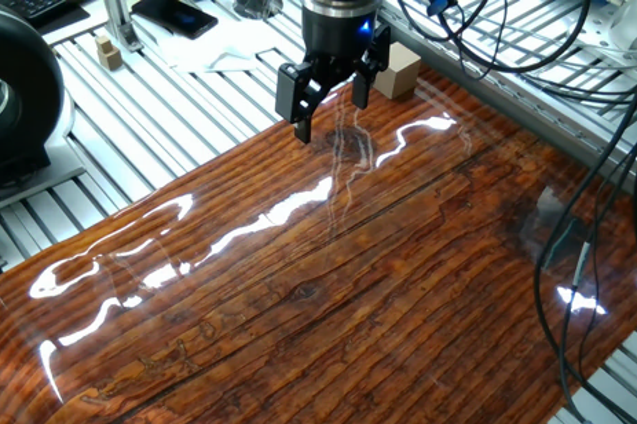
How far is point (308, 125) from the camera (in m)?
0.704
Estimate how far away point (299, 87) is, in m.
0.649
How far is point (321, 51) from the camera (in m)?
0.635
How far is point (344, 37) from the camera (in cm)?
61.8
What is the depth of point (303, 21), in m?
0.634
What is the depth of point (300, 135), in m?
0.712
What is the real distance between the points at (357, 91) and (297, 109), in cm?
11.4
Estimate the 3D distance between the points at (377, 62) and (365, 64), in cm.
4.3
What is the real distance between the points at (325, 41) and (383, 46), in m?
0.104
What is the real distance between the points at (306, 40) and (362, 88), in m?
0.122
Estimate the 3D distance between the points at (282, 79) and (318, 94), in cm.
4.3
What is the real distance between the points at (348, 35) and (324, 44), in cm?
2.7
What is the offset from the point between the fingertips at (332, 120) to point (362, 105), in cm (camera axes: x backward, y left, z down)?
-1.2, -3.6, -2.0
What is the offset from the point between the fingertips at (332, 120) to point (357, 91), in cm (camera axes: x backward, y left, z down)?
-0.6, -2.9, -3.5
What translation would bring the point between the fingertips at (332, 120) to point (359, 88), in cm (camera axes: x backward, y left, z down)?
0.1, -3.2, -3.7
